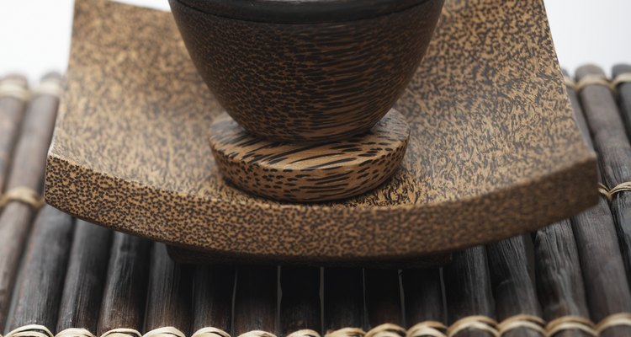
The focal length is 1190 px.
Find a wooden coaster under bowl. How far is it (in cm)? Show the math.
Position in the image: (309, 162)
Edge pixels: (216, 162), (403, 157)
Span in the image = √((403 − 216)² + (162 − 157)²) = 187 px
Actual span ≈ 5.2 cm
Depth = focal length × actual span / span in the image = 1190 × 5.2 / 187 = 33.1 cm
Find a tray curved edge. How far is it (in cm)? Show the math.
Position in the image: (319, 219)
Edge pixels: (45, 198), (588, 206)
Span in the image = √((588 − 45)² + (206 − 198)²) = 543 px
Actual span ≈ 13.5 cm
Depth = focal length × actual span / span in the image = 1190 × 13.5 / 543 = 29.6 cm
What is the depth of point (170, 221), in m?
0.303
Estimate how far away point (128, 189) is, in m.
0.305
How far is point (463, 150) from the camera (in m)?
0.342
